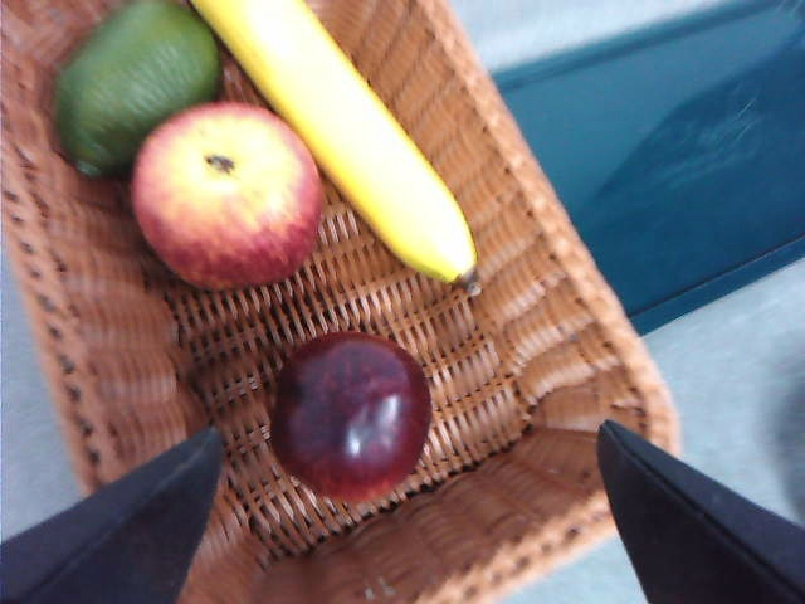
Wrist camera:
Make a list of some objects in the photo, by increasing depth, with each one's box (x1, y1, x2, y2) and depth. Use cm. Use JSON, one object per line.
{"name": "dark red plum", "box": [270, 332, 431, 502], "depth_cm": 18.7}
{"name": "red yellow apple", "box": [132, 102, 323, 289], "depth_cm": 19.9}
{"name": "green avocado", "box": [55, 0, 220, 176], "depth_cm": 22.7}
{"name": "yellow banana", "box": [191, 0, 478, 292], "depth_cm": 23.8}
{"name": "brown wicker basket", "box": [3, 0, 677, 604], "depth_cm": 25.8}
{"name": "dark teal tray", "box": [496, 1, 805, 332], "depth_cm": 32.4}

